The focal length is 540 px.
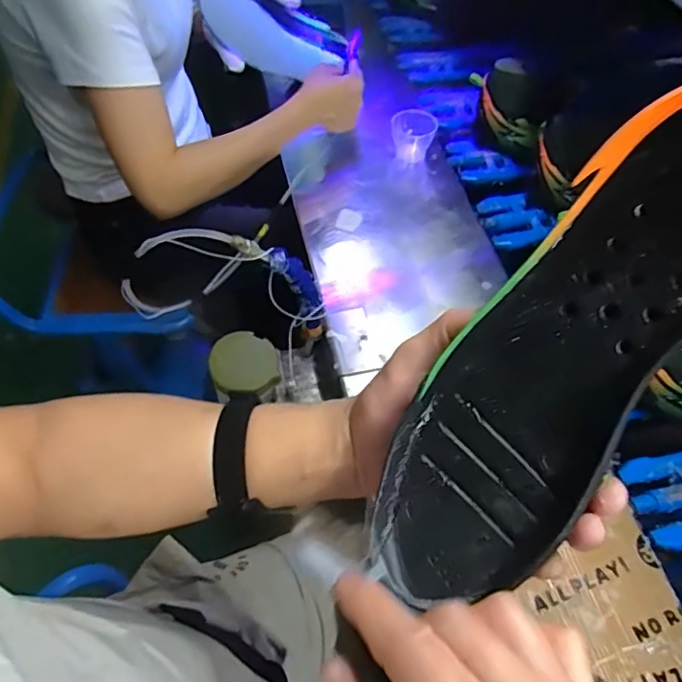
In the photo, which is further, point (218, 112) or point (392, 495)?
point (218, 112)

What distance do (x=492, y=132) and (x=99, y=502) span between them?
2.621 ft

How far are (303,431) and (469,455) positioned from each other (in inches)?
4.26

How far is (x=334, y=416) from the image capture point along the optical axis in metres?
0.340

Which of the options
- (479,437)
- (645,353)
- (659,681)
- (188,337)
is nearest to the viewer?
(645,353)

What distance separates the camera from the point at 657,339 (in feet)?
0.772

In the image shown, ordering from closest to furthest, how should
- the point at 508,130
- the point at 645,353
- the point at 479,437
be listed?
the point at 645,353
the point at 479,437
the point at 508,130

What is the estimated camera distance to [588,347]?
0.844 ft

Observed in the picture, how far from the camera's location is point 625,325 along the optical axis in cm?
24.9

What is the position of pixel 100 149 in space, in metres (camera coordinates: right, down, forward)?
(-0.339, -0.269, 0.776)

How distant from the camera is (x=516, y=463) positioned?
0.880 feet

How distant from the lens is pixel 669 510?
561mm

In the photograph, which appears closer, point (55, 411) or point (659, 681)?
point (55, 411)

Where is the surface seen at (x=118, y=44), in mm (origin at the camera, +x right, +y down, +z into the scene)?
(-236, -313, 586)

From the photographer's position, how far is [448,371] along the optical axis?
29.7 cm

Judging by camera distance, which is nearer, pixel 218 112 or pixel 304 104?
pixel 304 104

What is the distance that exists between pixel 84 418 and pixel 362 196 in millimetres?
544

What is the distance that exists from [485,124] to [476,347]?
0.713 meters

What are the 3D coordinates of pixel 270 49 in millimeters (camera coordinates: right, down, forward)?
(-111, -457, 870)

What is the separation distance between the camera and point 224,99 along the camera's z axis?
40.87 inches

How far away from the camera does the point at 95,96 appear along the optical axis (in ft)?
2.045

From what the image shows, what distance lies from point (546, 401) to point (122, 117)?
58.8 centimetres

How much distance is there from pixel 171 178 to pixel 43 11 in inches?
8.02
